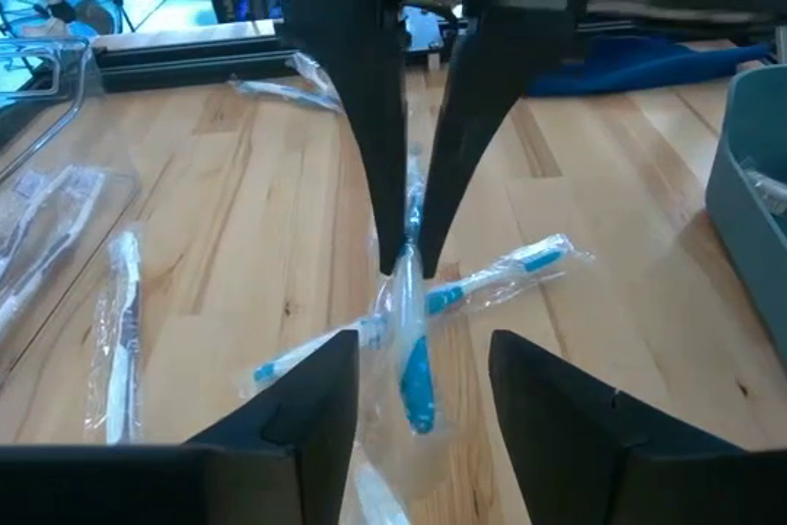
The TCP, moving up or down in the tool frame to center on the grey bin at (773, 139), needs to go 3 centimetres up.
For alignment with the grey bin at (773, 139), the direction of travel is right.
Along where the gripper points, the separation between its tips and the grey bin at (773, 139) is 20 centimetres.
